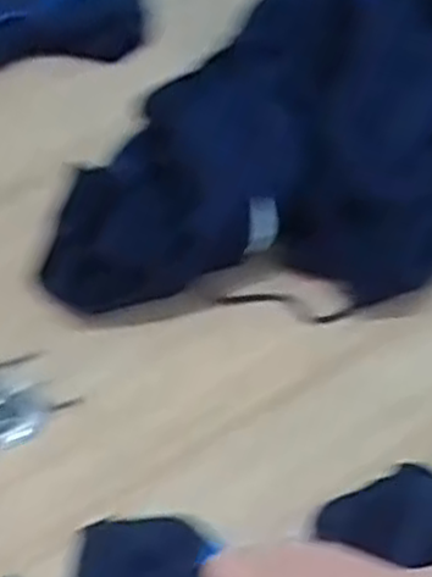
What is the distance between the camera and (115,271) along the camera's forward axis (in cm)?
79.3

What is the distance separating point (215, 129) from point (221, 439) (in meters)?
0.28

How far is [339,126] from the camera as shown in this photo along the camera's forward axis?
763mm

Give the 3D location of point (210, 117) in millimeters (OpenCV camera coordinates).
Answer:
(-5, -144, 822)

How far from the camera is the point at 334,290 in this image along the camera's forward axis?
2.486 ft

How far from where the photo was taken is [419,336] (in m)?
0.71

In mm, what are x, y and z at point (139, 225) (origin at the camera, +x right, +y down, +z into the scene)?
(-65, -52, 797)

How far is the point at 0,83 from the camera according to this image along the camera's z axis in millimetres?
958

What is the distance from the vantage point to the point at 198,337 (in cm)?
73.4

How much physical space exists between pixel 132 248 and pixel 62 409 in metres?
0.16

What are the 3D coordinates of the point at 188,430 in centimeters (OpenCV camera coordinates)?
(-2.1, 10.6, 67.8)

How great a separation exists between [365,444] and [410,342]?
97 millimetres

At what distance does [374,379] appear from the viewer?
69.0cm

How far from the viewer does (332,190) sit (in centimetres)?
76.2

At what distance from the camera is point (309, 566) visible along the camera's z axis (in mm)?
502

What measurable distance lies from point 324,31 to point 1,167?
0.36m
